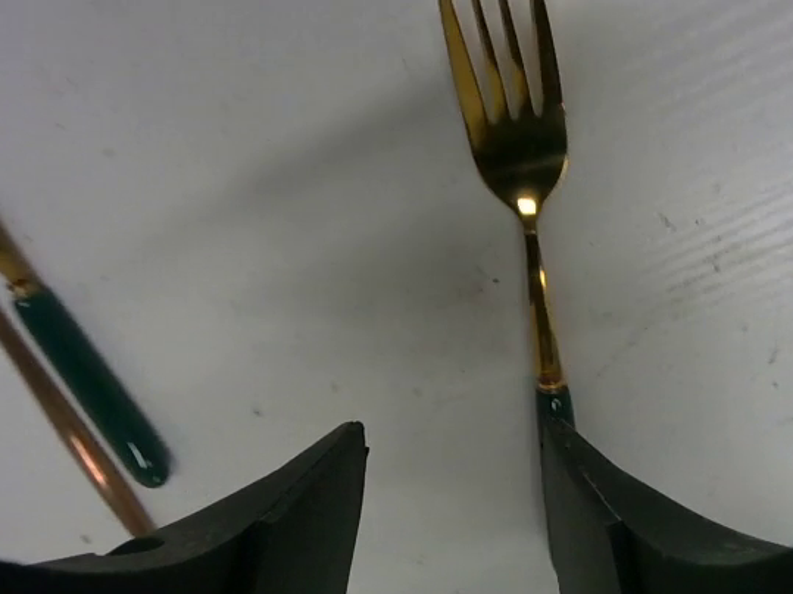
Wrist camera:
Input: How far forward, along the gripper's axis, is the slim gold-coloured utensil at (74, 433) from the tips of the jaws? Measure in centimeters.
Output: About 3.9 cm along the axis.
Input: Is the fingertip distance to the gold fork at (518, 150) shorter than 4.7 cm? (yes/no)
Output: No.
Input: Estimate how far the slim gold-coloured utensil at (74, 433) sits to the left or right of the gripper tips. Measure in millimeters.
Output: About 148 mm to the left, I think.
